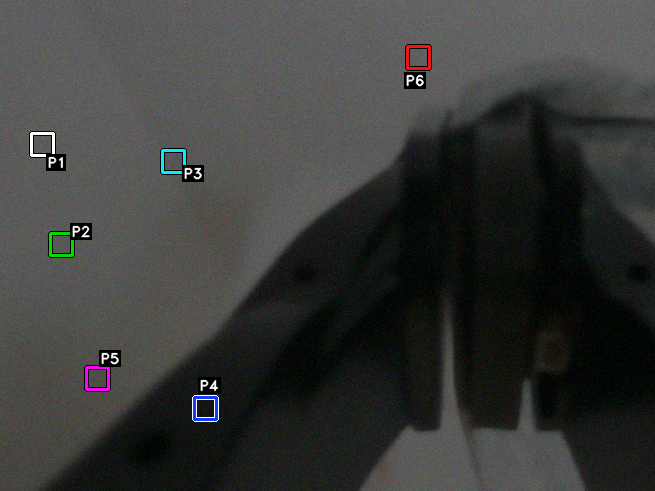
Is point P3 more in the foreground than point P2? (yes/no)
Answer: No.
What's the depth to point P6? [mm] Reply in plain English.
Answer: I'd estimate 622 mm.
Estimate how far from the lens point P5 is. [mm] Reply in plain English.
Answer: The depth is 705 mm.
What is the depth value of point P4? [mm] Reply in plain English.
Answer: 72 mm, roughly.
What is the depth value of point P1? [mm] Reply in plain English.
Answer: Approximately 657 mm.
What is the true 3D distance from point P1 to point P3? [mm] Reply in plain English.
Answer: Just about 149 mm.
